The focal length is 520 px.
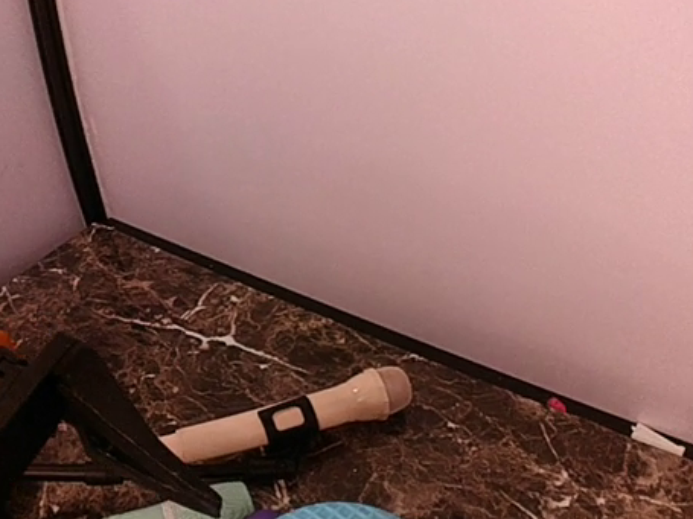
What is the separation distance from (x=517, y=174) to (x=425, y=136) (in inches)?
3.42

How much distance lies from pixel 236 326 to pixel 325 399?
17.8 cm

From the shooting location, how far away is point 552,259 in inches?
17.54

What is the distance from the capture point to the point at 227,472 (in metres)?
0.403

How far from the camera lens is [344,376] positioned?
520 millimetres

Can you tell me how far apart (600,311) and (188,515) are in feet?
1.300

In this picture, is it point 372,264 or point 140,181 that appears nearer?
point 372,264

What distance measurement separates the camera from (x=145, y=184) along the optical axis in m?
0.703

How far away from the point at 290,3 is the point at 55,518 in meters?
0.496

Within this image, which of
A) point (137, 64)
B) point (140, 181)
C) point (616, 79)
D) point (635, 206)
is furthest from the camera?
point (140, 181)

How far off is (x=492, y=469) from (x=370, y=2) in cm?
42.0

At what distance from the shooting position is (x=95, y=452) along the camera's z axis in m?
0.196

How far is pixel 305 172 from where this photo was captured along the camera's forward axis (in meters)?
0.541

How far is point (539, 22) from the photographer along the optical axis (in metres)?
0.347

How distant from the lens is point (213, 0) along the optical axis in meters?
0.480

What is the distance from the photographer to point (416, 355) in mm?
541

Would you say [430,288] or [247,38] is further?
[430,288]

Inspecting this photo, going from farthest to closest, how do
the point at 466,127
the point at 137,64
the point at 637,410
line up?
1. the point at 137,64
2. the point at 637,410
3. the point at 466,127

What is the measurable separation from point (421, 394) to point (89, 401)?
1.248 feet

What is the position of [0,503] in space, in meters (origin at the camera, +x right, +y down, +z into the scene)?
(-0.132, 0.092, 0.154)

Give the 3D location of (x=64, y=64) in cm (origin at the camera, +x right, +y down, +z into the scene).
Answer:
(-40.7, -28.8, 64.9)

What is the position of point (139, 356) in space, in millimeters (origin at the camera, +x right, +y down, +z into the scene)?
(-227, 106, 536)
